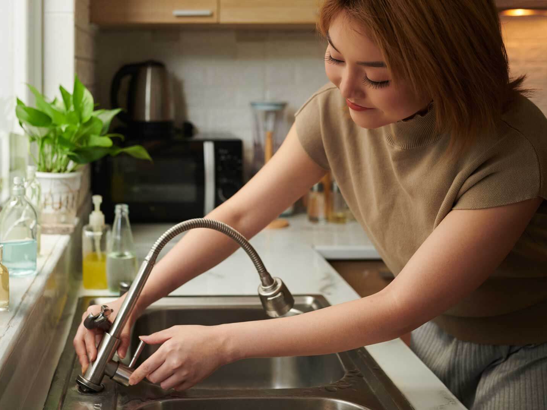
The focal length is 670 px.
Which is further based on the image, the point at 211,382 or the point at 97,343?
the point at 211,382

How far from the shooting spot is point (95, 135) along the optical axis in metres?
1.63

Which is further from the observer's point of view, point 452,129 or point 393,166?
point 393,166

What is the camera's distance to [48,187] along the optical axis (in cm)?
162

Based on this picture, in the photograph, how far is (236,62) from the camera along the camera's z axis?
107 inches

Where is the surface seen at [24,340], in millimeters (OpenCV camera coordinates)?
(-351, 192, 933)

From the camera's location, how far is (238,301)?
1.47 meters

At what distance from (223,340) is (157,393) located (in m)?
0.17

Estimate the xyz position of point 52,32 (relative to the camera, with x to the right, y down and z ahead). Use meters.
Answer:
(-0.64, -0.50, 1.92)

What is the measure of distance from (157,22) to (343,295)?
4.26ft

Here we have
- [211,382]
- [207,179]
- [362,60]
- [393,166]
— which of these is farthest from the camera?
[207,179]

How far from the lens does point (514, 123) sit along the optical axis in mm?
942

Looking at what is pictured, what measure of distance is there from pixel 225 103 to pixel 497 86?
1896 mm

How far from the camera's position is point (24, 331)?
0.93 m

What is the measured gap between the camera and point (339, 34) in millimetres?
893

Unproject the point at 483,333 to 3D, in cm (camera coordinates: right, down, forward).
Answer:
(37, 23, 120)

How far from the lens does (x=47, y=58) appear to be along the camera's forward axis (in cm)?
193

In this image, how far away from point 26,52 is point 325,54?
45.0 inches

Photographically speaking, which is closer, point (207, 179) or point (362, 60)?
point (362, 60)

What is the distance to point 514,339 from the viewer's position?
1.17 meters

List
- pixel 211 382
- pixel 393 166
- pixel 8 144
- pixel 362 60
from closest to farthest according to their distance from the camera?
pixel 362 60, pixel 393 166, pixel 211 382, pixel 8 144

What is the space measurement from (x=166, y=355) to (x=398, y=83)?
471 mm

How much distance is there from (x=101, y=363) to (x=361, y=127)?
540 mm
